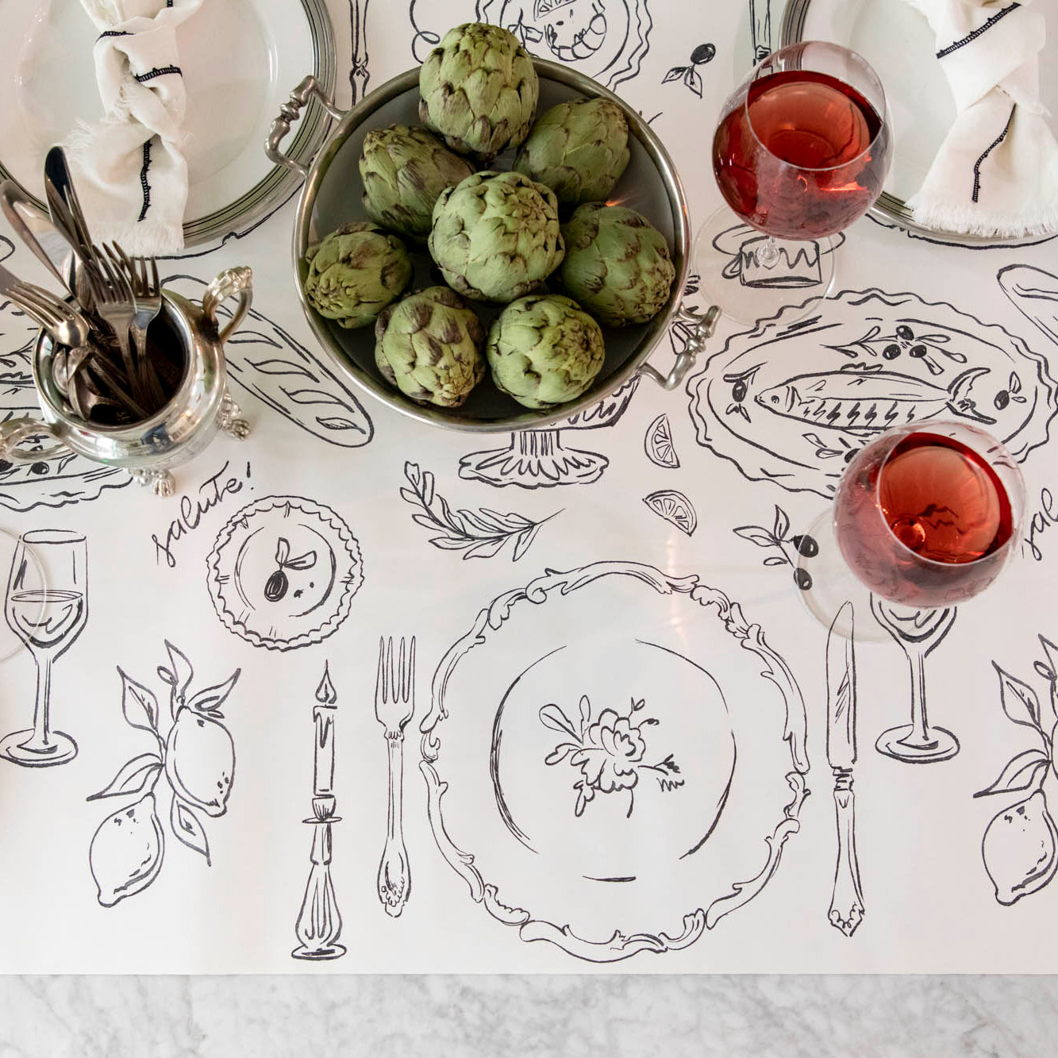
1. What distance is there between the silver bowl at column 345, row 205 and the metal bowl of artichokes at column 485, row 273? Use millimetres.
I get 153mm.
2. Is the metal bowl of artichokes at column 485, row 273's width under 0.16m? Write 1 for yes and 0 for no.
0
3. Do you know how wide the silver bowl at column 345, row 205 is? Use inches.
Around 10.8in, I'd say.
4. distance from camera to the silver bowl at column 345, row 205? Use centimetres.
Approximately 93.5cm.
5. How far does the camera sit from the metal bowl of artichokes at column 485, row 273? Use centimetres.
The camera is 84.6cm from the metal bowl of artichokes at column 485, row 273.
